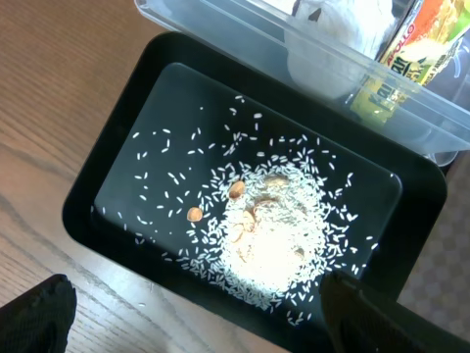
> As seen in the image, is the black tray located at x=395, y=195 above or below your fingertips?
Above.
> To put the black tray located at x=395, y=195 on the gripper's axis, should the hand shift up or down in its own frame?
Down.
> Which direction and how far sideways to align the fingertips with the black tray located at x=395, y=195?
Right by 18.5 centimetres.
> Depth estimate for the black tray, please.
29.1 centimetres.
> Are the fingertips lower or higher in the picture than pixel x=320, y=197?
Lower.
